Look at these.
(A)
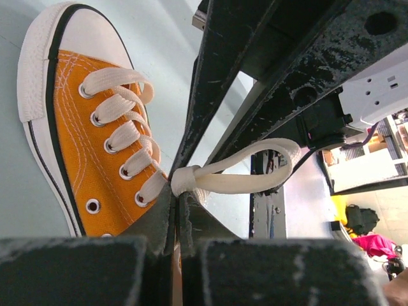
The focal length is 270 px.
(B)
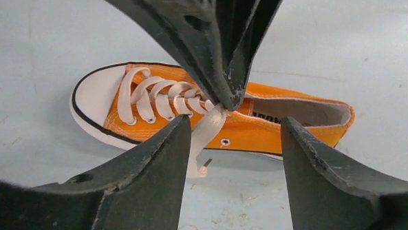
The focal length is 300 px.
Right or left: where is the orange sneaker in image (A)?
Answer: Left.
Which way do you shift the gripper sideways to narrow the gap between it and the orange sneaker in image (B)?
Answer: Left.
